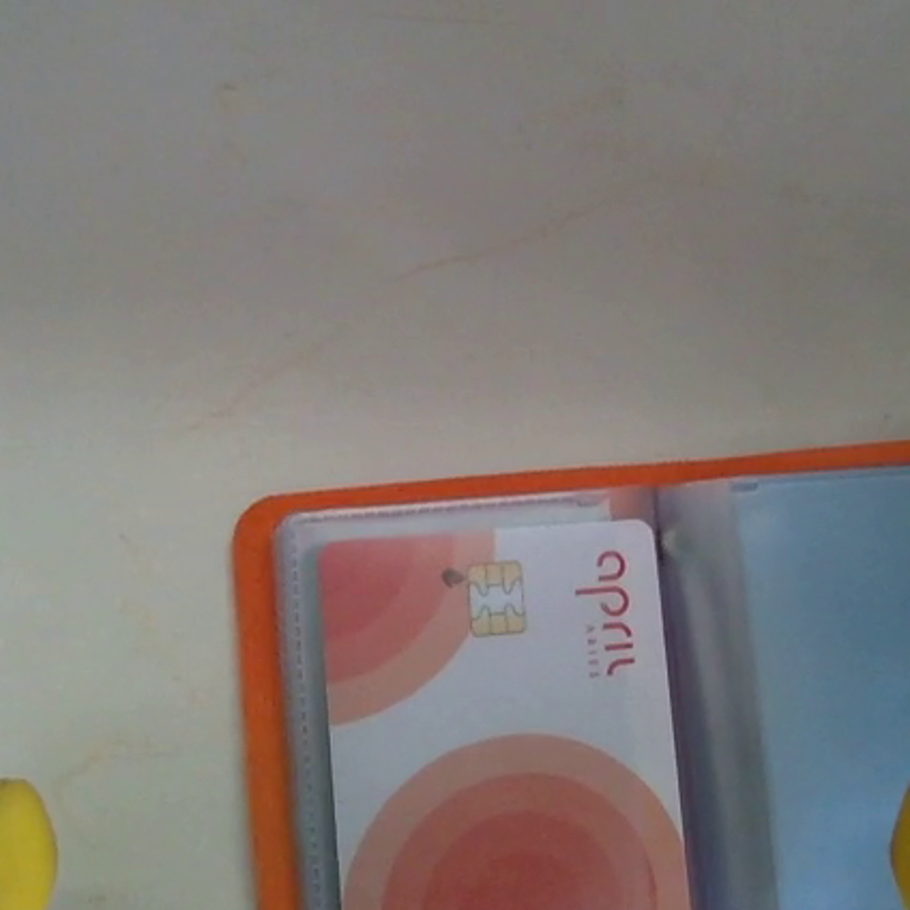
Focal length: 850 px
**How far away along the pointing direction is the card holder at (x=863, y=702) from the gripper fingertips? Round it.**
4 cm

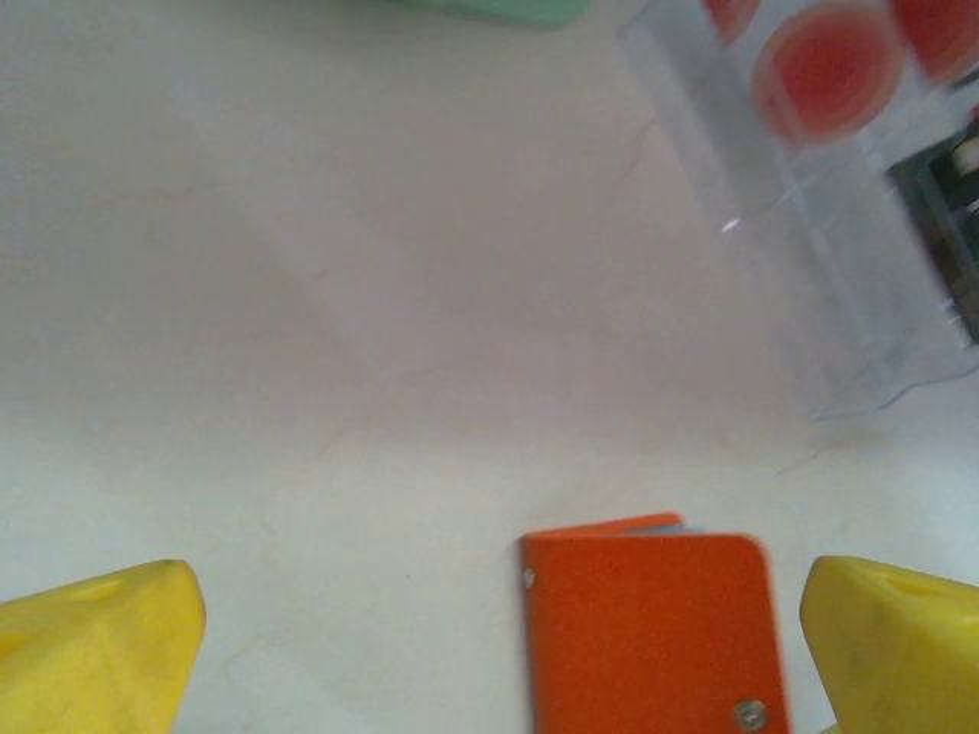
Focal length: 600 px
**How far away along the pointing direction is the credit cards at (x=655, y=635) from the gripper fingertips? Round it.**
6 cm

